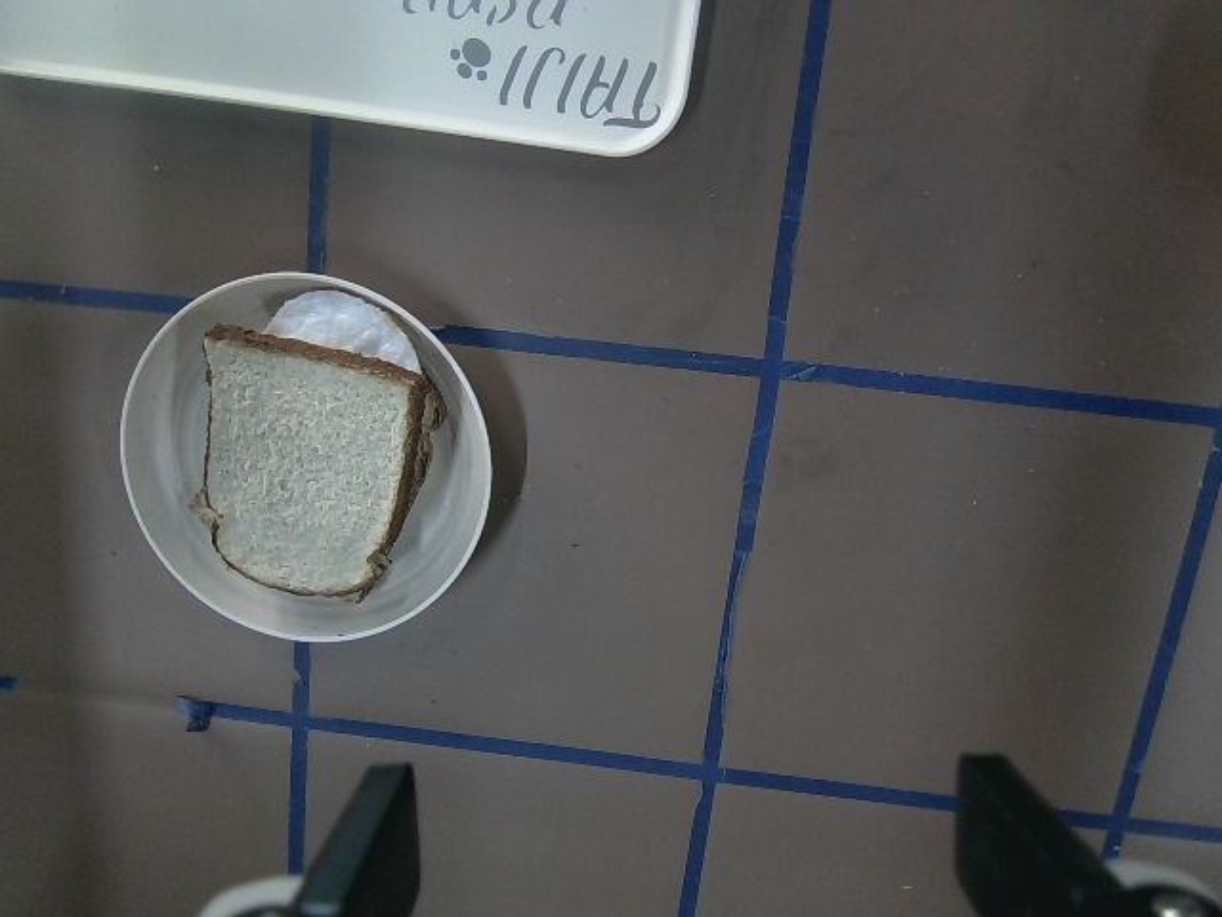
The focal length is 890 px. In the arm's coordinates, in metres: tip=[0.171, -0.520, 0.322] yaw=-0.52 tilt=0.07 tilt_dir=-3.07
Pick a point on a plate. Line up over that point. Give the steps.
Plate: at (163, 434)
Going straight down, the gripper lands at: (671, 474)
Offset right in the image ≈ -0.277 m
Offset up in the image ≈ 0.028 m
Image right, in the arm's axes = (cos(yaw), sin(yaw)) = (cos(-0.52), sin(-0.52)) = (0.868, -0.497)
Image up, in the arm's axes = (-sin(yaw), cos(yaw)) = (0.497, 0.868)
Move = offset right * image right + offset up * image up = -0.277 * (0.868, -0.497) + 0.028 * (0.497, 0.868) = (-0.227, 0.162) m
Target = tip + move = (0.171, -0.520) + (-0.227, 0.162) = (-0.056, -0.358) m
Distance to move = sqrt((-0.227)^2 + 0.162^2) = 0.279 m
Lined up to begin with (within 0.02 m)? 0.279 >= 0.02, so no
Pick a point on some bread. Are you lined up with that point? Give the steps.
Bread: at (316, 463)
Going straight down, the gripper lands at: (671, 474)
Offset right in the image ≈ -0.184 m
Offset up in the image ≈ 0.014 m
Image right, in the arm's axes = (cos(yaw), sin(yaw)) = (cos(-0.52), sin(-0.52)) = (0.868, -0.497)
Image up, in the arm's axes = (-sin(yaw), cos(yaw)) = (0.497, 0.868)
Move = offset right * image right + offset up * image up = -0.184 * (0.868, -0.497) + 0.014 * (0.497, 0.868) = (-0.153, 0.104) m
Target = tip + move = (0.171, -0.520) + (-0.153, 0.104) = (0.018, -0.416) m
Distance to move = sqrt((-0.153)^2 + 0.104^2) = 0.185 m
Lined up (within 0.02 m)? 0.185 >= 0.02, so no
